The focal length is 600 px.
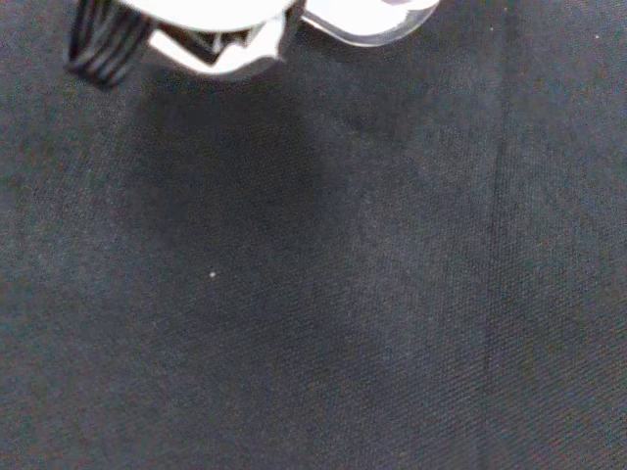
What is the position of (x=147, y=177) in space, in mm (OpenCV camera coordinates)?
(-33, -11, 117)

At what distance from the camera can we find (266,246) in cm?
11.7

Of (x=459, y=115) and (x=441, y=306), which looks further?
(x=459, y=115)

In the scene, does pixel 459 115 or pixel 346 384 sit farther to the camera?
pixel 459 115

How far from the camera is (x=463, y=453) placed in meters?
0.11

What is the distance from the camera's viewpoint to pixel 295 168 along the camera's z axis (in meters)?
0.12

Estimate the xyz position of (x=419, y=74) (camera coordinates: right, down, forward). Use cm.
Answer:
(2.5, -3.9, 14.4)

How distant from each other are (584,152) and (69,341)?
120mm

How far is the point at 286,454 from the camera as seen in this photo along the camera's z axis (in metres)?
0.10

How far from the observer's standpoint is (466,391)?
0.11 metres

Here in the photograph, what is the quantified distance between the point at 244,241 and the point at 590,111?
0.310ft

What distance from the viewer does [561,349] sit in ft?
0.40

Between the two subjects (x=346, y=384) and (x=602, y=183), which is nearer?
(x=346, y=384)

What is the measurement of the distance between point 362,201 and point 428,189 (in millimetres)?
16

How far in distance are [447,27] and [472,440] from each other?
3.91 inches

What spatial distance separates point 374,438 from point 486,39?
0.338 feet

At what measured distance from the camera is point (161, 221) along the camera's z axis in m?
0.11

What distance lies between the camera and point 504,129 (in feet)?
0.47

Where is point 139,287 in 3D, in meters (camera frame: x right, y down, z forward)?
(-0.032, 0.009, 0.108)

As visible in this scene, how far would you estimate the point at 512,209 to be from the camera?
0.13 m
